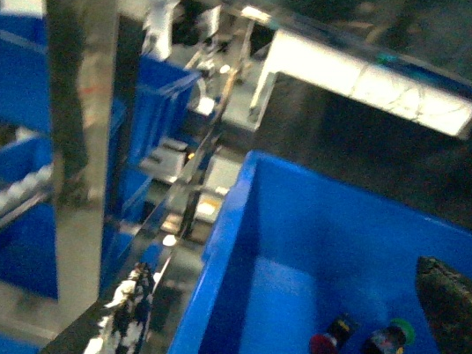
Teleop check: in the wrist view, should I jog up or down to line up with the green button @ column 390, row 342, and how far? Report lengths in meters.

0.341 m down

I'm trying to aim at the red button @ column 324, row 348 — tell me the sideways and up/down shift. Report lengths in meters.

0.078 m right, then 0.321 m down

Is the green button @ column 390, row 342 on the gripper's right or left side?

Right

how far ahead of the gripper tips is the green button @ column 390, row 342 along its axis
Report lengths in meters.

0.227 m

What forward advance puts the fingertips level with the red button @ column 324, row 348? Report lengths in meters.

0.205 m

